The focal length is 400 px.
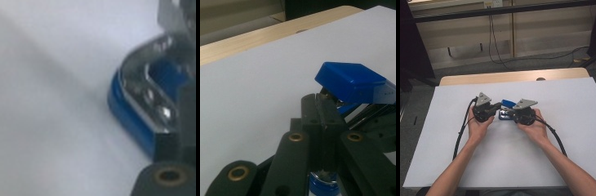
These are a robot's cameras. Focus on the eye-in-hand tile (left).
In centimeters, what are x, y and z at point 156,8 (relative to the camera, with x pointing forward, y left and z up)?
(17.8, -2.6, 4.0)

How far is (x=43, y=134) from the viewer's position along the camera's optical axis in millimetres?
143

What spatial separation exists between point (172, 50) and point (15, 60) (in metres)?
0.067

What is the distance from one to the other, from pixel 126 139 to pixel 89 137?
1.3 centimetres

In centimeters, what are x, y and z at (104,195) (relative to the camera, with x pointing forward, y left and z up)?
(12.7, -0.3, -3.0)

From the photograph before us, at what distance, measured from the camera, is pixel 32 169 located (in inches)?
5.32

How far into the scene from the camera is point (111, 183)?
0.129m

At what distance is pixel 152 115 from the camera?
123mm

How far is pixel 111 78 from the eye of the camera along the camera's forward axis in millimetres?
155

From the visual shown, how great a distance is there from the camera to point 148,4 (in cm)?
18.0

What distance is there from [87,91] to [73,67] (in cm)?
1.4

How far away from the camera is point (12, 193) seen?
0.131m

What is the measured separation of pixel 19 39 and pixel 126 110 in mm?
64

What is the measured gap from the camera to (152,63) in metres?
0.134

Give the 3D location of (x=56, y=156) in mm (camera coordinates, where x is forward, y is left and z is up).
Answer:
(137, 13, -19)

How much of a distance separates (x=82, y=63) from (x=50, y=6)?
0.039 metres

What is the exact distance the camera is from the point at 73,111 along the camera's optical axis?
14.7cm

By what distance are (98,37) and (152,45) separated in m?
0.036
